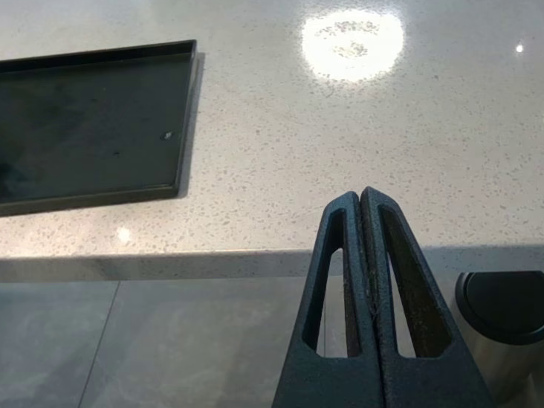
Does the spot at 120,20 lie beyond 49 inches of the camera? nope
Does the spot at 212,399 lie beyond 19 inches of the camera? yep
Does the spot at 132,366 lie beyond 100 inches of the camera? nope
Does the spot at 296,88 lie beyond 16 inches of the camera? yep
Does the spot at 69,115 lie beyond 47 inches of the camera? nope
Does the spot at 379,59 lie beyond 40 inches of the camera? nope
